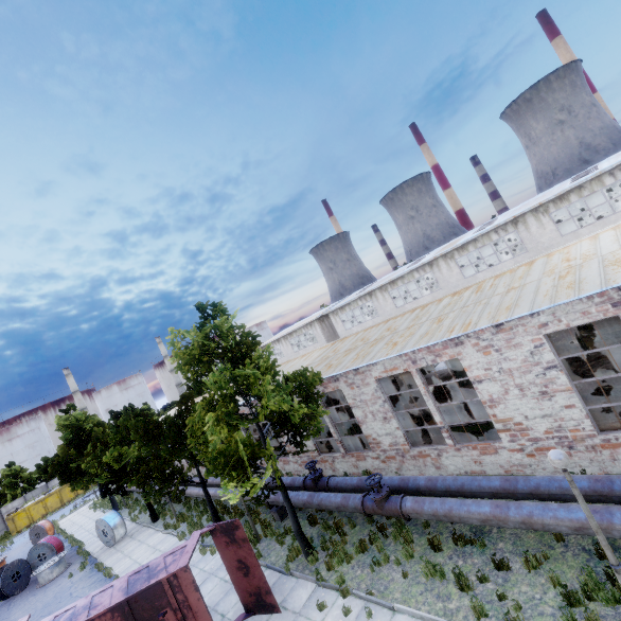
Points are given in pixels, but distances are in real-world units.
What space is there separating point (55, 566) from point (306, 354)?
22030 mm

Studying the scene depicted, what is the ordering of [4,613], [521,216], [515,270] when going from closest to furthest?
1. [515,270]
2. [4,613]
3. [521,216]

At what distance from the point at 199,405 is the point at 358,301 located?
3151cm

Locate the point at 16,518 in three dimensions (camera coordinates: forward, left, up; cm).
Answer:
(4538, 3947, -2792)

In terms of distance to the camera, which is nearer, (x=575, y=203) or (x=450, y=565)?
(x=450, y=565)

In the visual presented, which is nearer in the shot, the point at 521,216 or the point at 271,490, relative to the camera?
the point at 271,490

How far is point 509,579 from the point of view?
27.4 feet

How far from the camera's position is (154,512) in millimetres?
24055

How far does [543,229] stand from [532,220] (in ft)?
3.40

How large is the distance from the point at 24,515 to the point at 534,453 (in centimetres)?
6226

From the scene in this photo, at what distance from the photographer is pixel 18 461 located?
73.7 meters

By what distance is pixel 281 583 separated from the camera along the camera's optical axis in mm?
11904

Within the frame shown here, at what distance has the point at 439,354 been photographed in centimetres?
1208

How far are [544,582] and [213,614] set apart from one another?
10.6m

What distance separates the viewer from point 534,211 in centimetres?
2747

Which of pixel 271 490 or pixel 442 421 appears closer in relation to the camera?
pixel 271 490

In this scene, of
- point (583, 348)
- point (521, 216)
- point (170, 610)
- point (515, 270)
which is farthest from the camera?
point (521, 216)

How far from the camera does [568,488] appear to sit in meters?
8.48

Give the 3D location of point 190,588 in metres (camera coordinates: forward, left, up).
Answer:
(9.32, 3.26, -7.52)

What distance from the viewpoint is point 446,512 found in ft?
31.8

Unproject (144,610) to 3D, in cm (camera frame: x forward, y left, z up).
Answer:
(922, 446, -805)

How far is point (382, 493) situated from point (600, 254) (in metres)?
10.3

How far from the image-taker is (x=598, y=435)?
32.1ft
